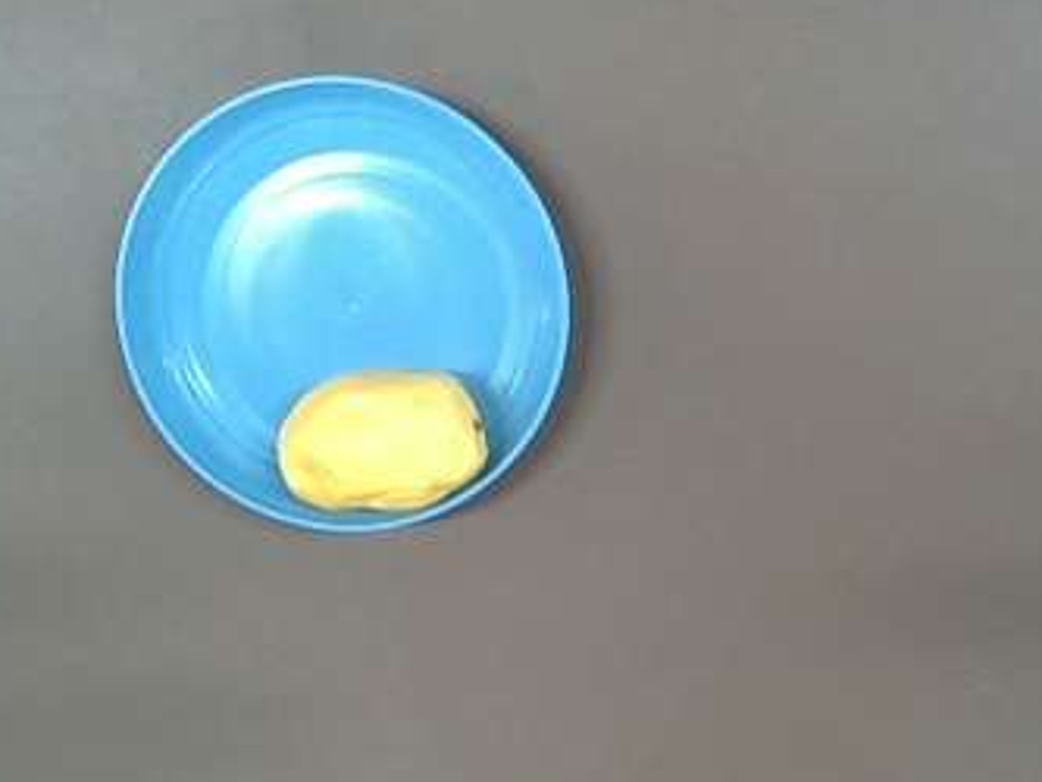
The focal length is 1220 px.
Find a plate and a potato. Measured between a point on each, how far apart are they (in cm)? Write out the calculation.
Plate: at (333, 229), depth ~ 54.7 cm
Potato: at (386, 442), depth ~ 51.7 cm
Gap in the image plane ~ 10.0 cm
Depth gap = 54.7 - 51.7 = 3.0 cm
Straight-line distance = sqrt(gap in the image plane**2 + depth gap**2) = sqrt(10.0**2 + 3.0**2) = 10.4 cm
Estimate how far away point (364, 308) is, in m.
0.55
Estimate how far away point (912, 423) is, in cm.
55.5
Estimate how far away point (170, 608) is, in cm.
58.3
